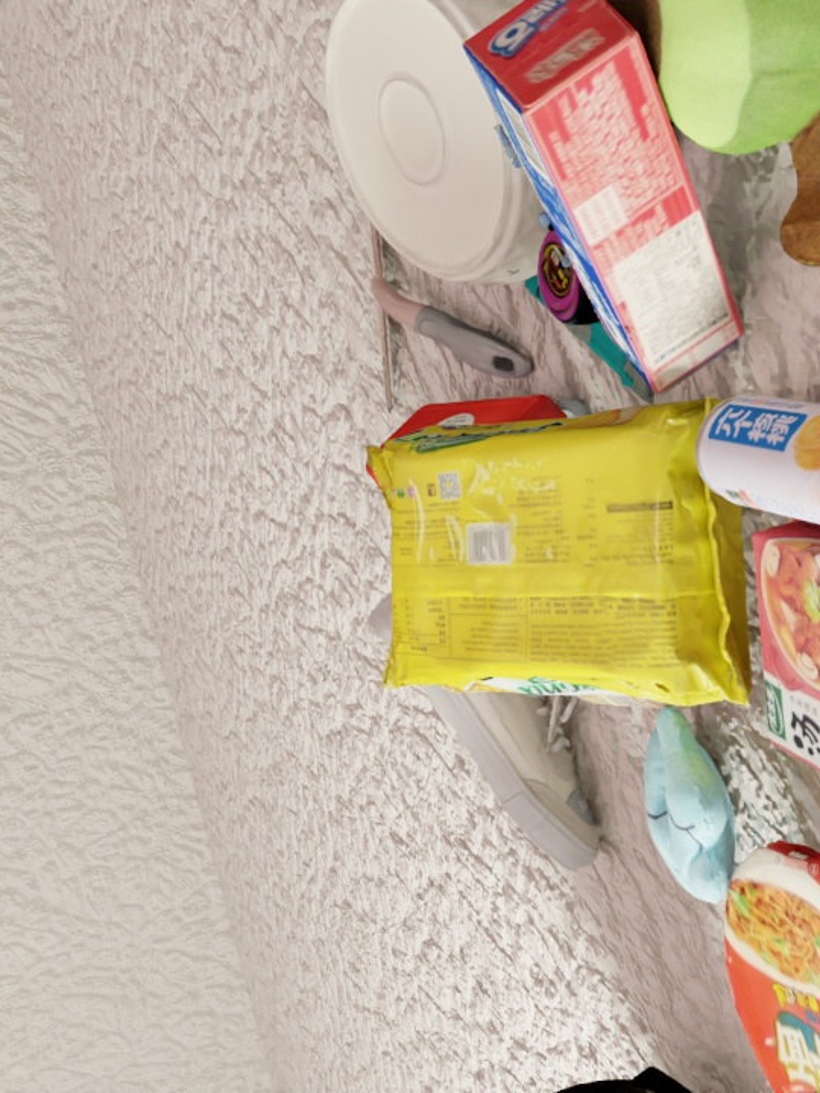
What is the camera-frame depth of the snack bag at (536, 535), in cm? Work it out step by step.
Edges: (390, 557), (743, 557)
True span across the line of sight: about 19.1 cm
Apparent span = 743 - 390 = 353 px
Focal length: about 1390 px
Distance from the camera = focal length * true span / apparent span = 1390 * 19.1 / 353 = 75.2 cm
